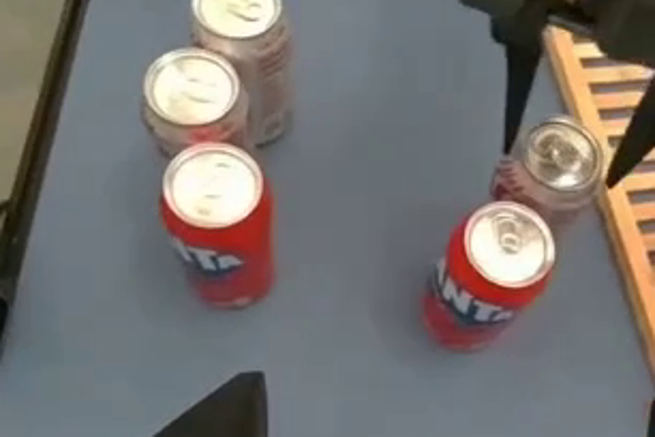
Question: If I tell a helper to swap the red can at (219, 200) with the silver can at (546, 176), in which direction would they carry the red can at (219, 200) across the image, right or left?
Answer: right

Question: Suppose the silver can at (546, 176) is pushed on its right side, camera view. Does it slide toward the red can at (219, 200)?
Answer: yes

